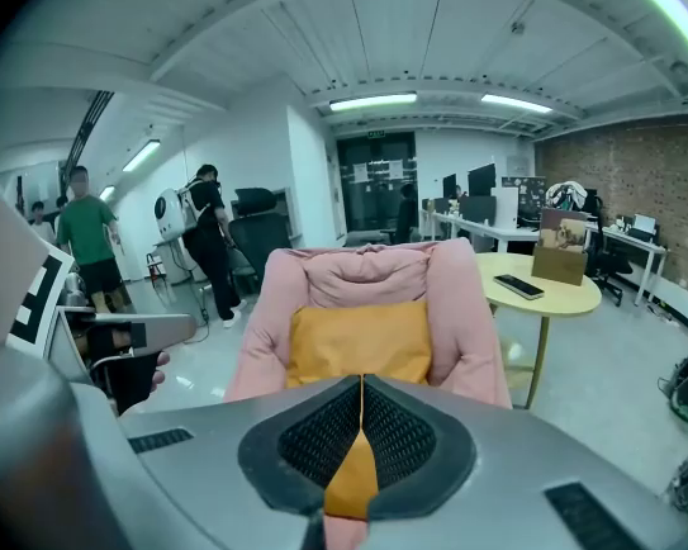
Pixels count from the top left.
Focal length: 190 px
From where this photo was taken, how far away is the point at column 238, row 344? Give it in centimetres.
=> about 153.3 centimetres
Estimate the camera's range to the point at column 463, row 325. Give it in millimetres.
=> about 378 millimetres
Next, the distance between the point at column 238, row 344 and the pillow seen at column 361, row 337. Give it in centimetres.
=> about 153.5 centimetres
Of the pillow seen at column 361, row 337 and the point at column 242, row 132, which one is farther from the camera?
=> the point at column 242, row 132
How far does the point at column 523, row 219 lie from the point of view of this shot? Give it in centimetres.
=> about 110.0 centimetres
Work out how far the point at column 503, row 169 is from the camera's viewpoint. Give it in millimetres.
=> about 3238 millimetres
